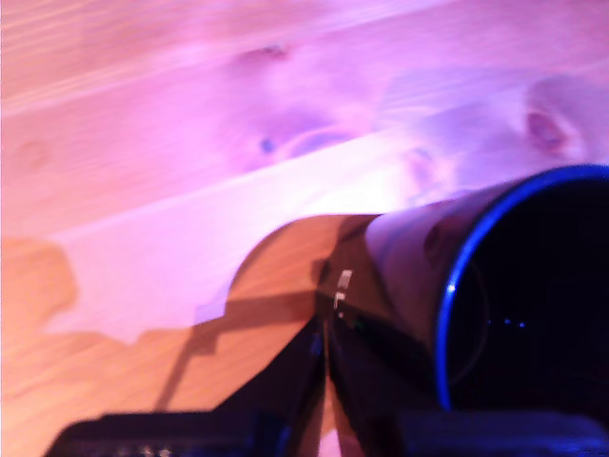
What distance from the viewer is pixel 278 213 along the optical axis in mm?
179

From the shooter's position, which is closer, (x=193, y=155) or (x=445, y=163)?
(x=193, y=155)

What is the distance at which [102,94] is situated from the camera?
0.166 meters

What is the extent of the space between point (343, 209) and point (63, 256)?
110 mm

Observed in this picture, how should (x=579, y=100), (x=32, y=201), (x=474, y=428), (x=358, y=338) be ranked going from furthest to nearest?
1. (x=579, y=100)
2. (x=32, y=201)
3. (x=358, y=338)
4. (x=474, y=428)

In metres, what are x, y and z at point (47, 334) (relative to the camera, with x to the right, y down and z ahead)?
(-0.098, 0.036, 0.158)

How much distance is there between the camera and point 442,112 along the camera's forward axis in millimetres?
199

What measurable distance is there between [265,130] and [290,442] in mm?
132

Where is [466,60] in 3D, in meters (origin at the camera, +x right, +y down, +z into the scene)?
(0.071, -0.084, 0.204)

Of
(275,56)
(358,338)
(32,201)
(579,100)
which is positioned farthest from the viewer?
(579,100)

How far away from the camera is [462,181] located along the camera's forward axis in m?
0.200

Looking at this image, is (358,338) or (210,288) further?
(210,288)

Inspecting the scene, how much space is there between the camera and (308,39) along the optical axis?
186 mm

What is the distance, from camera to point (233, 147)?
17.7 centimetres

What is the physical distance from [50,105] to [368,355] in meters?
0.149

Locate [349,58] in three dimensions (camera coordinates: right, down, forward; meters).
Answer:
(0.015, -0.079, 0.190)

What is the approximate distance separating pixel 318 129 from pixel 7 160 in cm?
11.8

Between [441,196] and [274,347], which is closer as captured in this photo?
[274,347]

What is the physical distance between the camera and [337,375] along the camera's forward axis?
10.4 centimetres

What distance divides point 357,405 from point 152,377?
0.364ft

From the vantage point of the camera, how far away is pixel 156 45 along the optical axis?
0.172m

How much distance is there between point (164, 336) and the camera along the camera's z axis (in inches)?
6.56
